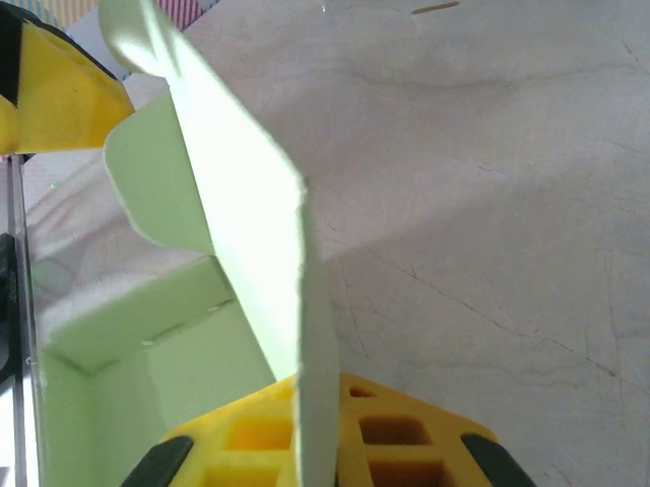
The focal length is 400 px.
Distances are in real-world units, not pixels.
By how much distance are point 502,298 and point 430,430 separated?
0.488 ft

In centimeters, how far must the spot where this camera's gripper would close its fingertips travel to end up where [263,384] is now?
13.7

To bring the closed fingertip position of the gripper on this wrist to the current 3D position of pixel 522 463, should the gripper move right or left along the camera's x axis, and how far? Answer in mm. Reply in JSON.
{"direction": "right", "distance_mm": 80}

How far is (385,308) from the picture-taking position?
0.218m

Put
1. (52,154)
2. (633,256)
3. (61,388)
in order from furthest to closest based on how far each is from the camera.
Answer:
1. (52,154)
2. (61,388)
3. (633,256)

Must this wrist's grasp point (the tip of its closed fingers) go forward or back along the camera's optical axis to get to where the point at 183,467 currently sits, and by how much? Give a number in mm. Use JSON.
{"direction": "back", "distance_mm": 37}

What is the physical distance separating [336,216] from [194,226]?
102mm

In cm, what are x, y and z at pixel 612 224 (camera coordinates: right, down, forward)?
(14.2, -1.0, 19.2)

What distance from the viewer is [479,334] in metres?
0.191

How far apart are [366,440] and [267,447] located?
18 millimetres

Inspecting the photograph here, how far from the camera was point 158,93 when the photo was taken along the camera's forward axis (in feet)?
1.592

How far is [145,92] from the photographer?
1.652 feet

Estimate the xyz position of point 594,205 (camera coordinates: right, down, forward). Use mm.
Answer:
(139, -20, 200)

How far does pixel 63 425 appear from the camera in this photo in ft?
0.737

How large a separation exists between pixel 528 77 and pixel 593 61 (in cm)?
3.6

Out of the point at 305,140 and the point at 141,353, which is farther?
the point at 305,140

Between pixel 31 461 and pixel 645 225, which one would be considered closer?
pixel 645 225

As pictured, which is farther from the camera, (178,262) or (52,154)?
(52,154)

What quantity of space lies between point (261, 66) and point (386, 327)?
0.323m

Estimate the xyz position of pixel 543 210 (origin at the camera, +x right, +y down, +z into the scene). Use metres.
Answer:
(0.118, -0.018, 0.210)

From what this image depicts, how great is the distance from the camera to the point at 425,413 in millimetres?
70

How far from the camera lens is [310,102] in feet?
1.134

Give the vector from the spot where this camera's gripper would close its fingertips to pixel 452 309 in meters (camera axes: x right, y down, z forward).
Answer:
(0.066, -0.002, 0.110)

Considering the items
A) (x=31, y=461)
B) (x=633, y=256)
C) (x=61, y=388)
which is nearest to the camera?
(x=633, y=256)

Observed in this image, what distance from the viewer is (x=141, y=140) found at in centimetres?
17.0

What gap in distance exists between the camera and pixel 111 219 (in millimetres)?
381

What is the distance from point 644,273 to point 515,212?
0.207 ft
